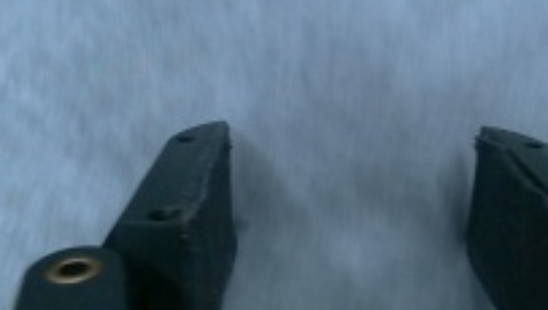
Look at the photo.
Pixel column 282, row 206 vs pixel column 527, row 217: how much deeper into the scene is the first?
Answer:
Approximately 3.9cm.
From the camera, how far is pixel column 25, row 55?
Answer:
Approximately 15.5cm.
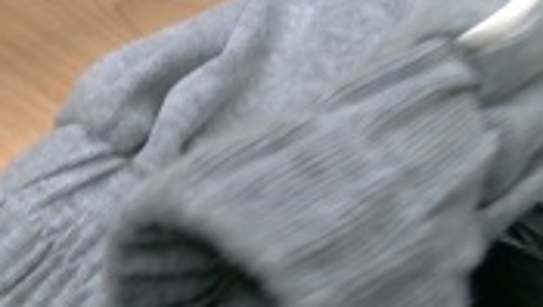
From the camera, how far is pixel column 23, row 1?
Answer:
Approximately 24.6cm.
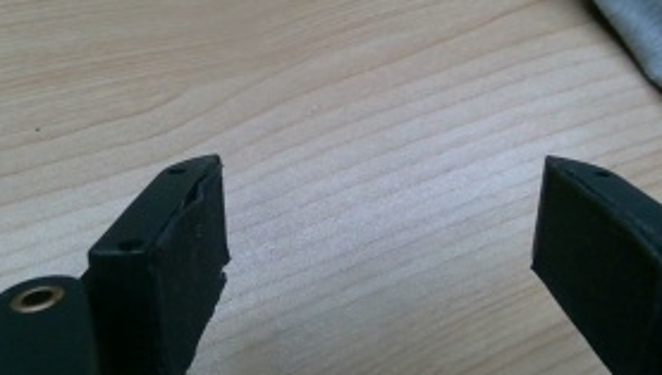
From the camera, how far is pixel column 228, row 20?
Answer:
Approximately 17.6cm.
